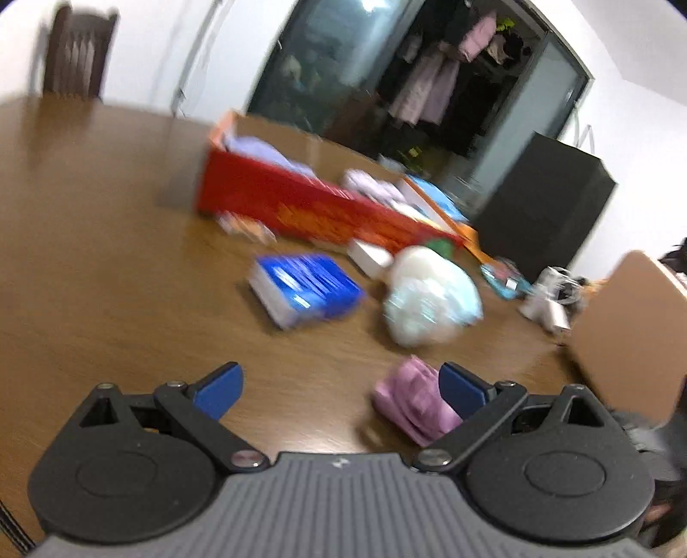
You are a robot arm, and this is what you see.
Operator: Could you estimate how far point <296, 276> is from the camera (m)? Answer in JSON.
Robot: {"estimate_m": 0.242}
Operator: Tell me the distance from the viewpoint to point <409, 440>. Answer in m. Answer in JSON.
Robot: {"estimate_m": 0.198}
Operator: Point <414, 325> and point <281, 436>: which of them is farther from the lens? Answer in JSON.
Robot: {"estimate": "point <414, 325>"}
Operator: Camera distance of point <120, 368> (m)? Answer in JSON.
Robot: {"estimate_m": 0.143}
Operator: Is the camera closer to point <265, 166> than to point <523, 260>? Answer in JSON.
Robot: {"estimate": true}
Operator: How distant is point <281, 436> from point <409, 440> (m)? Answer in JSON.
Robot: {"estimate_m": 0.090}
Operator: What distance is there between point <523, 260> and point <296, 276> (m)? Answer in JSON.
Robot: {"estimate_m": 0.538}
